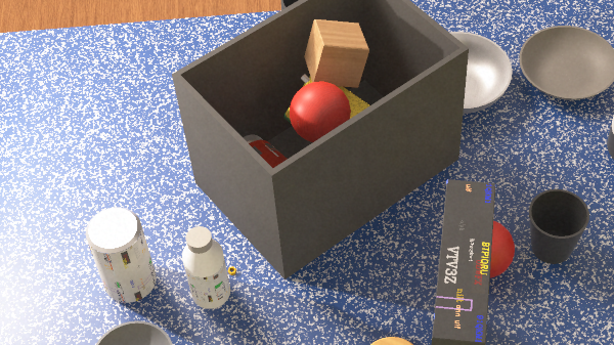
Determine whether the can located at (121, 254) or pixel (479, 94) is closer to the camera. Format: JSON Answer: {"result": "can located at (121, 254)"}
At what distance from the camera does pixel (608, 42) appear in m? No need to be exact. Format: JSON Answer: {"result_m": 1.6}
From this vantage point, how far off is pixel (150, 276) in m? No need to be exact. Format: JSON Answer: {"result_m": 1.4}
Please report the distance between the lens and the cup located at (558, 221). Use m. No need to be exact. Format: JSON Answer: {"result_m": 1.5}
